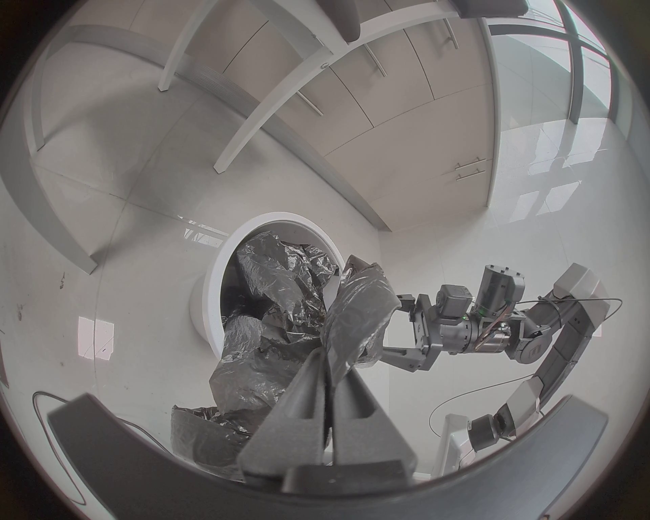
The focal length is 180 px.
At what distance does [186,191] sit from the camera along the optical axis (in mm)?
319

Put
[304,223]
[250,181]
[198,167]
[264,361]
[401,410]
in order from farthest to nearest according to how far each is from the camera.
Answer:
[401,410], [250,181], [198,167], [304,223], [264,361]

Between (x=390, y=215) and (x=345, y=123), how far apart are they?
646mm

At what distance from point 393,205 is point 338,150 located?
1.540 feet

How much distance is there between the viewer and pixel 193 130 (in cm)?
33.3

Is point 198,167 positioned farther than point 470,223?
No

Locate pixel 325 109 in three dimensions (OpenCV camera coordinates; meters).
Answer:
(0.001, -0.469, 0.440)

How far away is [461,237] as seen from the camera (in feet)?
2.935

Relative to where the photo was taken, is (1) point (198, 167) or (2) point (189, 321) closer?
(2) point (189, 321)

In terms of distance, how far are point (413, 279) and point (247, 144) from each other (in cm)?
110.0

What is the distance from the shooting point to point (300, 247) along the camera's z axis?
0.262 meters

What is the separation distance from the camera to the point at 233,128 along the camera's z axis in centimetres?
44.1

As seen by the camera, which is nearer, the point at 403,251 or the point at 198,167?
the point at 198,167

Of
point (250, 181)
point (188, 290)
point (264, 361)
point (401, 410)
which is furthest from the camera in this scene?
point (401, 410)

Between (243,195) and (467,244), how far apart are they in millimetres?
1159

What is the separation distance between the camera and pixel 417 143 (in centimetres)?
53.3

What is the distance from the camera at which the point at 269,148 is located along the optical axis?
0.559 m

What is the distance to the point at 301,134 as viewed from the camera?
53.0 centimetres

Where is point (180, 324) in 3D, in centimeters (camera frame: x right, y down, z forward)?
(-27.7, 12.2, 26.6)

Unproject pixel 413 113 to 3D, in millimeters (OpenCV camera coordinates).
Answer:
(286, -474, 422)

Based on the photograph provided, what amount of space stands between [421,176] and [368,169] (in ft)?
0.839

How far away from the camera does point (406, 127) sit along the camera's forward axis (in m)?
0.477

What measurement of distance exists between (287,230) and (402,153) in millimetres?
623
